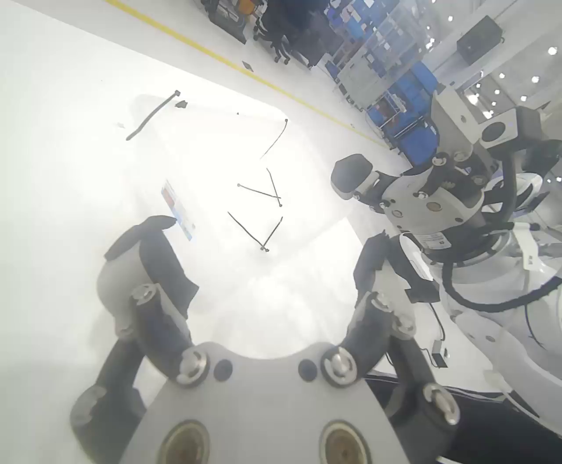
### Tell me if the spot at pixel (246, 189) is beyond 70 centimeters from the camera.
nope

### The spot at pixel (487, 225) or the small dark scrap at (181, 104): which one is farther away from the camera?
small dark scrap at (181, 104)

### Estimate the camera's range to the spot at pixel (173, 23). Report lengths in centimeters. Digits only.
170.4

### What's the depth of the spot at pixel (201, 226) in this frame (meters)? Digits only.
0.272

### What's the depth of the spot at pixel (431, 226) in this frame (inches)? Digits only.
7.8

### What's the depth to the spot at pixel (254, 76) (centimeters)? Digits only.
222.4

